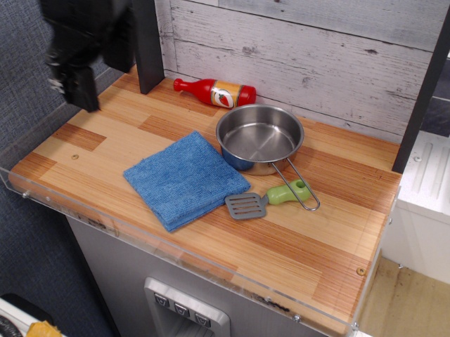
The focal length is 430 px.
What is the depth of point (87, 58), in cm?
32.6
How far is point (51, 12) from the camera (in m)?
0.310
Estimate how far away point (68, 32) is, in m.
0.313
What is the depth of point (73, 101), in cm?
35.5
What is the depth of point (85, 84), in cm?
32.0
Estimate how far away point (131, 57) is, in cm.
37.8
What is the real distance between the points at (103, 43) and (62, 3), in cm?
4.7
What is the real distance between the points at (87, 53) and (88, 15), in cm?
3.8
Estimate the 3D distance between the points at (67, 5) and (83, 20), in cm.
1.4
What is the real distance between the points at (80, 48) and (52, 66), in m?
0.025
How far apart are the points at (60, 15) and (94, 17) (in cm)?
2.9
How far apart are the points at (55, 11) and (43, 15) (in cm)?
1.4
